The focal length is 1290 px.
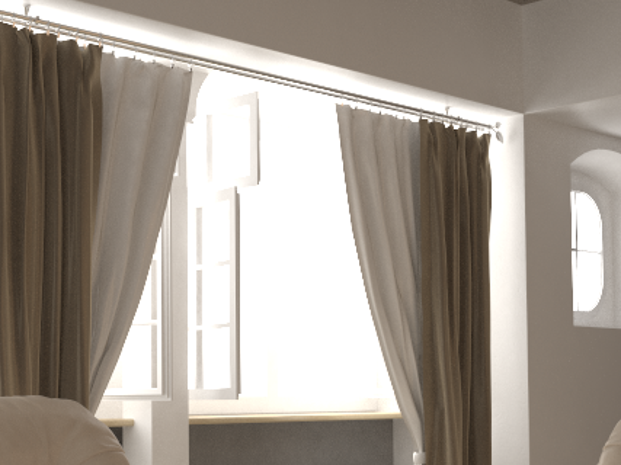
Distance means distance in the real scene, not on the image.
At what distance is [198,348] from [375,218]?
3.31 ft

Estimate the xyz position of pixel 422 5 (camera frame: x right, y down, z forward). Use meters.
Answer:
(0.52, -1.04, 6.05)

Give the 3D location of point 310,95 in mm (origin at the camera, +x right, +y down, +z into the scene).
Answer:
(0, -639, 6112)

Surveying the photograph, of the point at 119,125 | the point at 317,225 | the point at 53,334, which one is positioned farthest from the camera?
the point at 317,225

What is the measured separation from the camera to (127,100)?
16.5 ft

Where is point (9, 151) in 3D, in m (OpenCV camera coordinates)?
(-1.05, -0.28, 4.53)

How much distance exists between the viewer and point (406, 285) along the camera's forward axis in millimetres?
6064

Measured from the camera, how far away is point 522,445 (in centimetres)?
637

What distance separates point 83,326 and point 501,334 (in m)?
2.62

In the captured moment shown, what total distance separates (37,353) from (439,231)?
2246 millimetres

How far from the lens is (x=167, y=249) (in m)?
5.29

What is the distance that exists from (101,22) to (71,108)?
39 cm

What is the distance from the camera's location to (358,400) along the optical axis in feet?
22.9

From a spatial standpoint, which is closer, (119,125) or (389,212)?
(119,125)

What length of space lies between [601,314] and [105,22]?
3658 mm

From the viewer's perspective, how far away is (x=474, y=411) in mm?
6232

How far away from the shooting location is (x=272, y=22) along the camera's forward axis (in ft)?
17.5

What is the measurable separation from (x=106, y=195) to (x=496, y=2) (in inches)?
98.1

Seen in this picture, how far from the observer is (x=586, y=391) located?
22.1ft

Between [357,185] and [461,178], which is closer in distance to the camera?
[357,185]

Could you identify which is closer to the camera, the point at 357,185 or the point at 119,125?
the point at 119,125

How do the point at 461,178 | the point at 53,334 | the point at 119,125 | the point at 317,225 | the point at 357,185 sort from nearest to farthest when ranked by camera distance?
the point at 53,334
the point at 119,125
the point at 357,185
the point at 461,178
the point at 317,225

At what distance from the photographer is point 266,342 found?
21.4 feet
